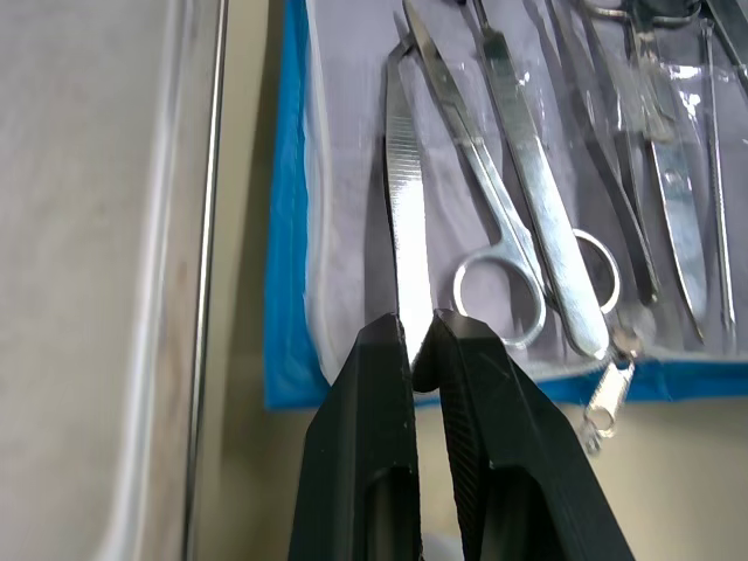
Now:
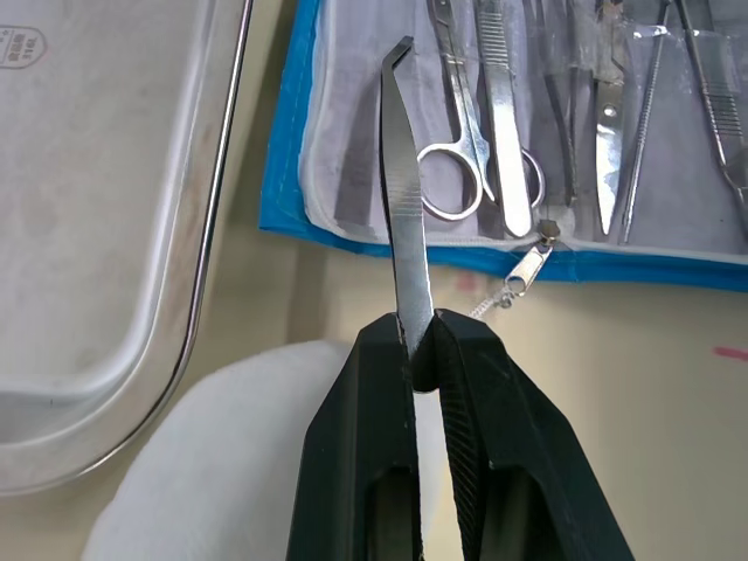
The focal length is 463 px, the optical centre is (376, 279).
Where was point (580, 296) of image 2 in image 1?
[677, 417]
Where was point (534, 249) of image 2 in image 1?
[612, 366]
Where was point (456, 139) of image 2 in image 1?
[494, 240]
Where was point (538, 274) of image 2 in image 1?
[624, 400]
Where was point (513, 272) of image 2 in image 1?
[594, 401]
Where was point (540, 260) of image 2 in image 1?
[623, 381]
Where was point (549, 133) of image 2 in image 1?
[605, 214]
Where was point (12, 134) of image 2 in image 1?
out of view
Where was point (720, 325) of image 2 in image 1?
out of view
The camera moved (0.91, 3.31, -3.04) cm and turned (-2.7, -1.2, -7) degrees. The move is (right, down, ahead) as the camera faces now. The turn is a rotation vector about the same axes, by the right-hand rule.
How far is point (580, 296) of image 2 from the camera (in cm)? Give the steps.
In image 1: (677, 417)
Lens distortion: small
Without the rotation = (677, 417) rotated by (2.7, 1.2, 7) degrees = (669, 431)
Parallax in y = 431 - 296 = 135 px
Pixels from centre = 431 - 279 = 152 px
Depth = (focal length * move down - pixels from centre * move ahead) / parallax = (463 * 3.31 - 152 * (-3.04)) / 135 = (1532.53 - (-462.08)) / 135 = 1994.61 / 135 = 14.8 cm
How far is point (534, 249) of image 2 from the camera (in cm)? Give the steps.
In image 1: (612, 366)
Lens distortion: small
Without the rotation = (612, 366) rotated by (2.7, 1.2, 7) degrees = (611, 373)
Parallax in y = 373 - 249 = 124 px
Pixels from centre = 373 - 279 = 94 px
Depth = (focal length * move down - pixels from centre * move ahead) / parallax = (463 * 3.31 - 94 * (-3.04)) / 124 = (1532.53 - (-285.76)) / 124 = 1818.29 / 124 = 14.7 cm
